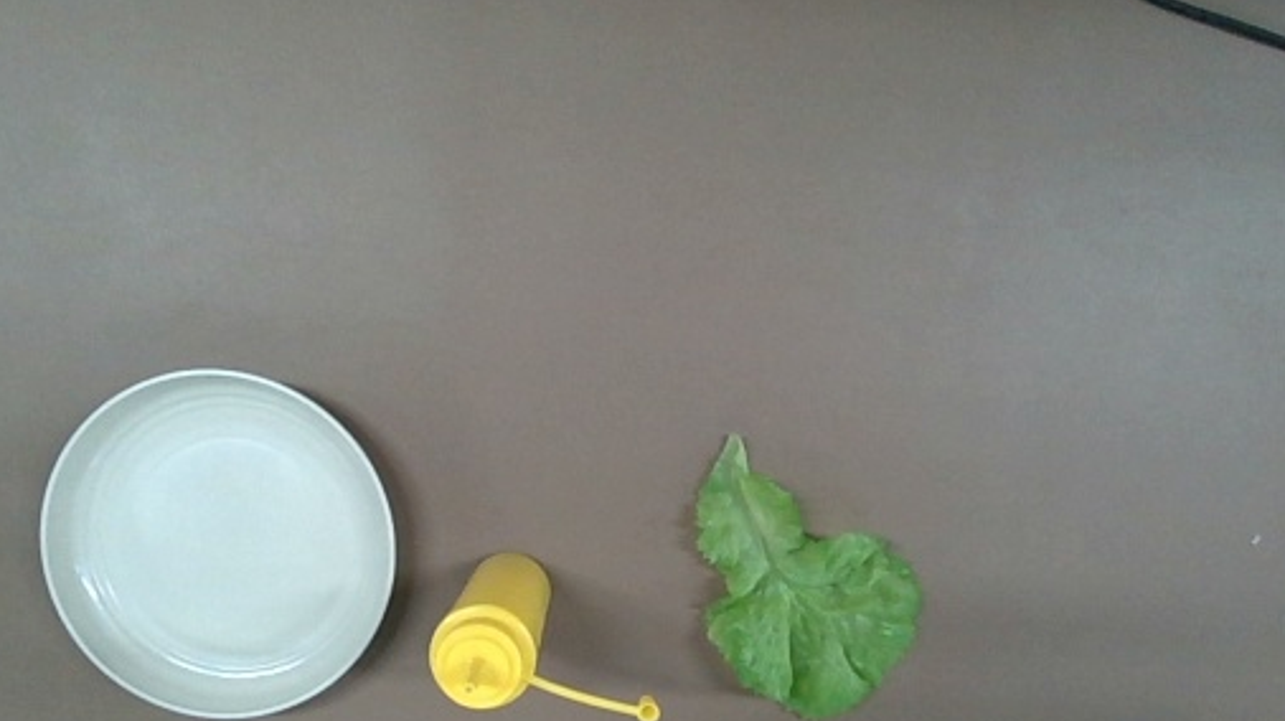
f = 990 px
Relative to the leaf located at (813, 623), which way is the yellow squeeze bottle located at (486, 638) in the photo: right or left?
left

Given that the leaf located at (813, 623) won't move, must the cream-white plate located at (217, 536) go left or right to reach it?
right

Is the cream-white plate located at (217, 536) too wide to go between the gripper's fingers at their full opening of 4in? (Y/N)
Y

